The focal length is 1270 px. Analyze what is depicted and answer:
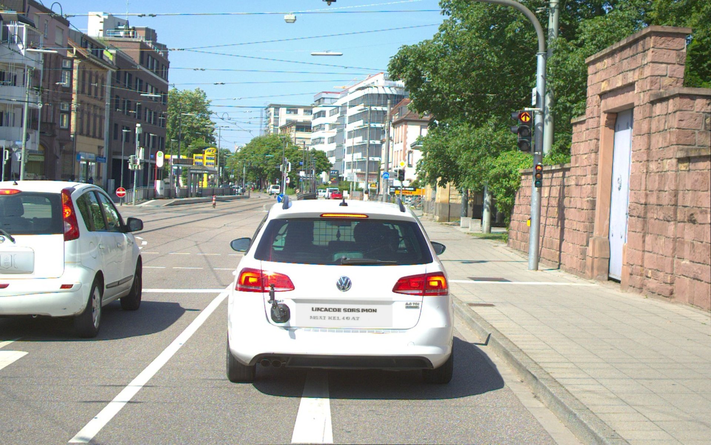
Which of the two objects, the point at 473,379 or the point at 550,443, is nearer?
the point at 550,443

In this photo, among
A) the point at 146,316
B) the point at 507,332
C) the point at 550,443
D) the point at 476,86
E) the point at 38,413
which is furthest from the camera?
the point at 476,86

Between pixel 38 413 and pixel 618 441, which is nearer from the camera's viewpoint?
pixel 618 441

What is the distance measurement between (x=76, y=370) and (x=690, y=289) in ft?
30.0

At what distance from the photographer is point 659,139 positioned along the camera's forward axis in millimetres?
18298

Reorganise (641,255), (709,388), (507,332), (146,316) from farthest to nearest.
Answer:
(641,255)
(146,316)
(507,332)
(709,388)

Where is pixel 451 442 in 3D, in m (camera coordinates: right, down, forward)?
(0.60, 1.37, 7.79)

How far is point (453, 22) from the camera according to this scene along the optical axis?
36111 millimetres

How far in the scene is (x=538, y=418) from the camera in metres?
8.76

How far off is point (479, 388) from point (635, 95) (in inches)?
449

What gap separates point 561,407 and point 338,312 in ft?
5.56

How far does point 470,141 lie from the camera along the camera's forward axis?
5084cm

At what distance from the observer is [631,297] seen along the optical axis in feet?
58.5

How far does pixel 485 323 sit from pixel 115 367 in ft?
15.1

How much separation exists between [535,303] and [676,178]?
2.83 m

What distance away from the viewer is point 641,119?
1943 centimetres

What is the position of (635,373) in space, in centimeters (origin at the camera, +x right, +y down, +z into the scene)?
(225, 123, 1010)

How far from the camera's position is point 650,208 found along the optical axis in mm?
18569

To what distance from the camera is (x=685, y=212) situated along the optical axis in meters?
16.8

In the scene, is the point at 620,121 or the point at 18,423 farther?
the point at 620,121

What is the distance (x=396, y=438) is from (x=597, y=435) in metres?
1.24

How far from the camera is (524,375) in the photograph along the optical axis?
1075cm

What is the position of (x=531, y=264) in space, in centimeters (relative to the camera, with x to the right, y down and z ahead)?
(377, 98, 2674)
